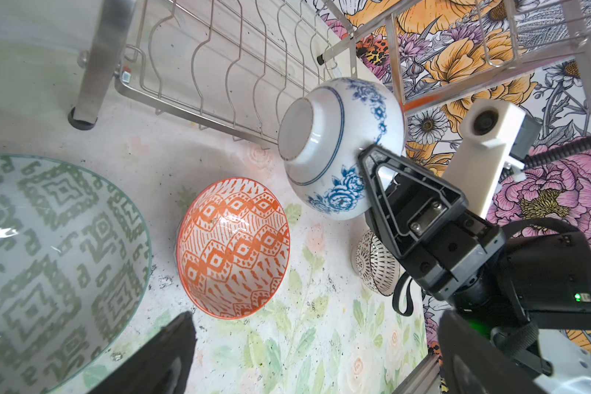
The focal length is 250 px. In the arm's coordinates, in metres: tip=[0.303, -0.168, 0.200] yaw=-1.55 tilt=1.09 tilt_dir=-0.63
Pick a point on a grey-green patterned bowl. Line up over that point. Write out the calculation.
Grey-green patterned bowl: pixel (62, 257)
Where the gripper would land: (144, 298)
Offset right in the image ≈ -0.057 m
Offset up in the image ≈ 0.029 m
Image right, in the arm's axes = (cos(yaw), sin(yaw)) = (cos(-1.55), sin(-1.55)) = (0.021, -1.000)
Image up, in the arm's axes = (-sin(yaw), cos(yaw)) = (1.000, 0.021)
Move = offset right × image right + offset up × image up = -0.057 × (0.021, -1.000) + 0.029 × (1.000, 0.021) = (0.028, 0.058) m
Target = tip + move = (0.303, -0.168) + (0.028, 0.058) = (0.331, -0.110) m
Length of the move = √(0.028² + 0.058²) = 0.064 m
Lined up already (within 0.02 m)? 0.064 ≥ 0.02, so no
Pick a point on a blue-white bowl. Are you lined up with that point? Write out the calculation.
Blue-white bowl: pixel (347, 116)
Where the gripper would land: (144, 298)
Offset right in the image ≈ 0.049 m
Offset up in the image ≈ 0.115 m
Image right, in the arm's axes = (cos(yaw), sin(yaw)) = (cos(-1.55), sin(-1.55)) = (0.021, -1.000)
Image up, in the arm's axes = (-sin(yaw), cos(yaw)) = (1.000, 0.021)
Move = offset right × image right + offset up × image up = 0.049 × (0.021, -1.000) + 0.115 × (1.000, 0.021) = (0.116, -0.047) m
Target = tip + move = (0.303, -0.168) + (0.116, -0.047) = (0.419, -0.215) m
Length of the move = √(0.116² + (-0.047)²) = 0.125 m
Lined up (within 0.02 m)? 0.125 ≥ 0.02, so no
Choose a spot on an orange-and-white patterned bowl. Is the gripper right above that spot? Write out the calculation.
Orange-and-white patterned bowl: pixel (235, 234)
Where the gripper would land: (144, 298)
Offset right in the image ≈ 0.073 m
Offset up in the image ≈ 0.056 m
Image right, in the arm's axes = (cos(yaw), sin(yaw)) = (cos(-1.55), sin(-1.55)) = (0.021, -1.000)
Image up, in the arm's axes = (-sin(yaw), cos(yaw)) = (1.000, 0.021)
Move = offset right × image right + offset up × image up = 0.073 × (0.021, -1.000) + 0.056 × (1.000, 0.021) = (0.058, -0.072) m
Target = tip + move = (0.303, -0.168) + (0.058, -0.072) = (0.361, -0.240) m
Length of the move = √(0.058² + (-0.072)²) = 0.092 m
Lined up (within 0.02 m)? 0.092 ≥ 0.02, so no
